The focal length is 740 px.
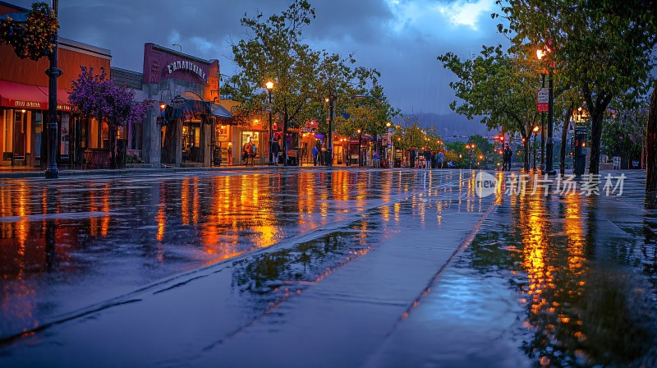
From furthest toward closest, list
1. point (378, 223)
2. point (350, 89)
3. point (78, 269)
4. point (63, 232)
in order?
point (350, 89) > point (378, 223) > point (63, 232) > point (78, 269)

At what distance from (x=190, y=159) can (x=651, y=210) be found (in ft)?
142

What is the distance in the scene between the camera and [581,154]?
120 feet

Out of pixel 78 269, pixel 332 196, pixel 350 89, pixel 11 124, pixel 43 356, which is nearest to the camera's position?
pixel 43 356

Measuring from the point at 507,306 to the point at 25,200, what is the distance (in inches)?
499

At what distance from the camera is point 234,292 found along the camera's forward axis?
547 centimetres

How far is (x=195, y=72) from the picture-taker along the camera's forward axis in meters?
55.3

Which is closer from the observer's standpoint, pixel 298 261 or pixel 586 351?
pixel 586 351

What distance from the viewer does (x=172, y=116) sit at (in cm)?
4700

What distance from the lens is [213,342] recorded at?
4043mm

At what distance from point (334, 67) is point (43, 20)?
38887 millimetres

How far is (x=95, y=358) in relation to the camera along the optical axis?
3699 millimetres

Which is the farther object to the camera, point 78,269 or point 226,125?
point 226,125

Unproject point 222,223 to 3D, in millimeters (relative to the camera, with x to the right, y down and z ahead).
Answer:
(-1578, 591, 10906)

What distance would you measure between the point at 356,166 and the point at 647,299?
6854cm

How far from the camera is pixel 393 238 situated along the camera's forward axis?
910 centimetres

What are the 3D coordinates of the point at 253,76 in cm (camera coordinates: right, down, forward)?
(-596, -850, 5828)

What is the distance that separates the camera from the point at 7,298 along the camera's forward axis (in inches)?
203

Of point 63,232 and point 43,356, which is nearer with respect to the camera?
point 43,356

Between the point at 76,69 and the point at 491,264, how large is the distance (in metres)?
38.3

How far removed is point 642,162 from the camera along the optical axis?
67.1 metres

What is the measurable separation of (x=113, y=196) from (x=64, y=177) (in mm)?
12310

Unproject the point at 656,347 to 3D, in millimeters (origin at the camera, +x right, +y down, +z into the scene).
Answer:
(1801, 899, 4035)
